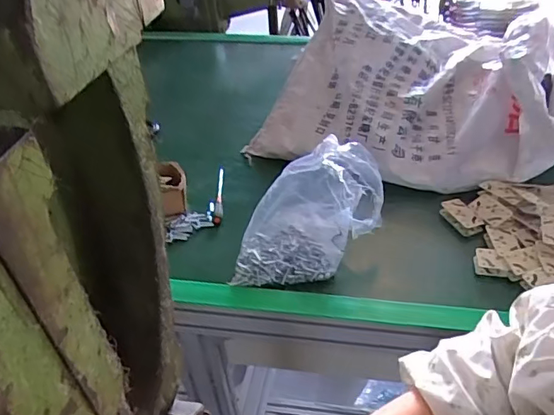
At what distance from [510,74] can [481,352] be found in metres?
0.73

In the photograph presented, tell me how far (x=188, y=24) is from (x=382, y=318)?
1.87 m

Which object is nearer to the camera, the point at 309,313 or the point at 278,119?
the point at 309,313

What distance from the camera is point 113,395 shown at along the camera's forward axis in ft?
0.57

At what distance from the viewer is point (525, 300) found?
36.2 centimetres

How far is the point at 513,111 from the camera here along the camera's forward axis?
0.93 meters

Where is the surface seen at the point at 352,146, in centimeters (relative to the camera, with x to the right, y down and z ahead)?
(11.6, -9.4, 74.3)

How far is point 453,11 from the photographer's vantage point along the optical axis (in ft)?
6.91

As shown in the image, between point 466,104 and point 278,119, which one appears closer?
point 466,104

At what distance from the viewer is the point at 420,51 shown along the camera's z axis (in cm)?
104.0

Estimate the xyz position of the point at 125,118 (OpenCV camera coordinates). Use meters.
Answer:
(-0.054, -0.032, 0.179)

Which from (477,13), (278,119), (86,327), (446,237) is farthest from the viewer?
(477,13)

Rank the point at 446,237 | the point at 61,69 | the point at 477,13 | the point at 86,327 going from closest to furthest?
the point at 61,69 < the point at 86,327 < the point at 446,237 < the point at 477,13

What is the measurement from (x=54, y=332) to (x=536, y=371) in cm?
28.6

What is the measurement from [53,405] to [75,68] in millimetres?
94

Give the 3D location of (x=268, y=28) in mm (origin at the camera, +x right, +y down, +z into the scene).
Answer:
(-37, -876, 2398)

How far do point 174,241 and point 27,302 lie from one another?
0.75 m

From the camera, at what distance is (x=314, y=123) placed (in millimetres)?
1029

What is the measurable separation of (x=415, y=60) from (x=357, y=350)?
0.63m

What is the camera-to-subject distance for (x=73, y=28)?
0.14m

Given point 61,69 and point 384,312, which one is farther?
point 384,312

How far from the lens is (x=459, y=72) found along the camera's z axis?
3.374ft

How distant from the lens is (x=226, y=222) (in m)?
0.89
